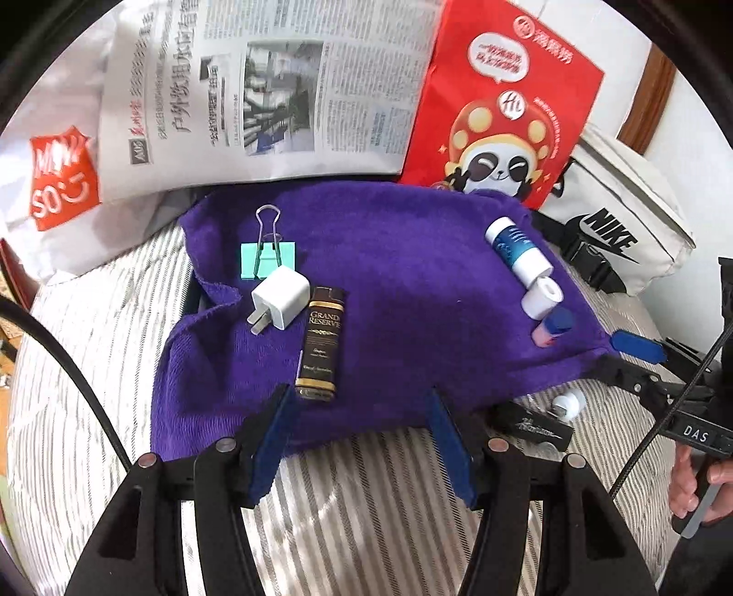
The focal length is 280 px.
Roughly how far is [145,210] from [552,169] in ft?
1.512

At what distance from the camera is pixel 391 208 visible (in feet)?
0.847

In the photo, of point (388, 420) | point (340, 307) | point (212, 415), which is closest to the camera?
point (212, 415)

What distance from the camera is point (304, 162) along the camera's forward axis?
0.675 ft

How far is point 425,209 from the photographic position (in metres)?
0.267

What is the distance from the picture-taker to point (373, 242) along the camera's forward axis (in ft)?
0.798

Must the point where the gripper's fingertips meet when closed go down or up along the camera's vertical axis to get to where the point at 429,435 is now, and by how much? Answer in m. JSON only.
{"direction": "down", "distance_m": 0.037}

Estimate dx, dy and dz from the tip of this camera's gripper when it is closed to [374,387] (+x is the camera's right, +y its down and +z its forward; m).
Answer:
(0.008, 0.007, 0.038)

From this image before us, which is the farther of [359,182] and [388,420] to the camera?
[359,182]

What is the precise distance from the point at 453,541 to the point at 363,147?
1.010ft

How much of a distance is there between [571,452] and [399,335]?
0.568 feet

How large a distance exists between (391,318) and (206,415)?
0.448 ft

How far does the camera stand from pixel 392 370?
177mm

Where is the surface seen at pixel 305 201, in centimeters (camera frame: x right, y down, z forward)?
(-5.0, -10.4, 23.2)

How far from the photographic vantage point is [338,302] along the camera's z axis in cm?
18.8

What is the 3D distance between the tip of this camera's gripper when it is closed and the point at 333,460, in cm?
4.9

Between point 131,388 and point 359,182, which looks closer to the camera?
point 131,388

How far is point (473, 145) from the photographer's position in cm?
23.4

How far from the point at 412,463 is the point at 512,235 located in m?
0.227

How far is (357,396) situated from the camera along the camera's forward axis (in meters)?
0.164

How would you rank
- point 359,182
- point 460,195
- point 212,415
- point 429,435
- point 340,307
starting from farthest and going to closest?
point 460,195 > point 359,182 > point 340,307 > point 429,435 > point 212,415

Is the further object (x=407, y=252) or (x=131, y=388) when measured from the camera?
(x=407, y=252)

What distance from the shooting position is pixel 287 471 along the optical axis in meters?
0.135

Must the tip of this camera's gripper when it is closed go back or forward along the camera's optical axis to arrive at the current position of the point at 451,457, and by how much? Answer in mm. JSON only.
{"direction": "back", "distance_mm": 51}

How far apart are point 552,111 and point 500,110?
7.9 cm

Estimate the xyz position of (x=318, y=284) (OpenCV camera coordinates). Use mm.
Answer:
(-32, -25, 206)

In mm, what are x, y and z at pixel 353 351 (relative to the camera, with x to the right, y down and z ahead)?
(-5, 21, 181)
